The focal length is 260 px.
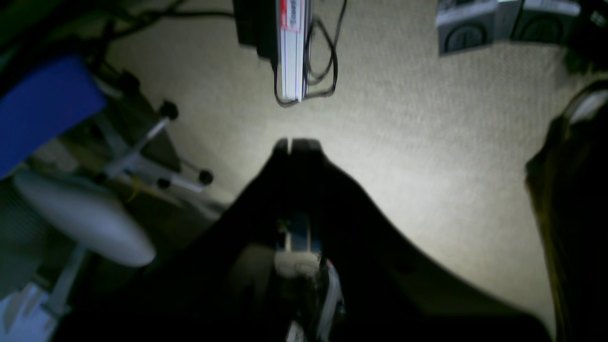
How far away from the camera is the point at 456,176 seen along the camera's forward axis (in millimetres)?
815

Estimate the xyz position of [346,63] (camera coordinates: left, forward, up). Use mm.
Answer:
(-107, 682, 282)

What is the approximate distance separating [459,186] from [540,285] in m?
0.631

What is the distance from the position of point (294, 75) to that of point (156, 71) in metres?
0.588

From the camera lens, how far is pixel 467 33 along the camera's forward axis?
512mm

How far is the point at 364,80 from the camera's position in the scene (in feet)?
2.294

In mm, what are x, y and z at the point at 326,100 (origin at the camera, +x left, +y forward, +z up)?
(-64, 779, 211)

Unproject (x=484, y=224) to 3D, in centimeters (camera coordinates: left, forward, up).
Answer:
(-62.9, 91.0, -18.6)

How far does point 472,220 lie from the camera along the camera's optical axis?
913 millimetres

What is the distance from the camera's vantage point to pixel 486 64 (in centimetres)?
57.8

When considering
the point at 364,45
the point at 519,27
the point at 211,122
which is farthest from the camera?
the point at 211,122

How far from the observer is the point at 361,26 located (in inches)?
23.86

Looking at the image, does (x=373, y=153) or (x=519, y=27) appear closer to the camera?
(x=519, y=27)

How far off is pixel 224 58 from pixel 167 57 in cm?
22.7

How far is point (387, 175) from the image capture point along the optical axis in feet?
2.949

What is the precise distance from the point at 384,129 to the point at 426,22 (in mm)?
299

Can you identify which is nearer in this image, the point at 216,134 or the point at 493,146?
the point at 493,146

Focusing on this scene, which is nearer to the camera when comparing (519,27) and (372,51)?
(519,27)

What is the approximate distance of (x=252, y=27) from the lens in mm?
600

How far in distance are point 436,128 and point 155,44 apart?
3.018ft

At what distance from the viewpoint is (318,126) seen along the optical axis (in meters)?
0.856

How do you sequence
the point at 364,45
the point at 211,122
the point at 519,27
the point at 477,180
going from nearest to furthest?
the point at 519,27
the point at 364,45
the point at 477,180
the point at 211,122

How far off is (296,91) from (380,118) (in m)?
0.261
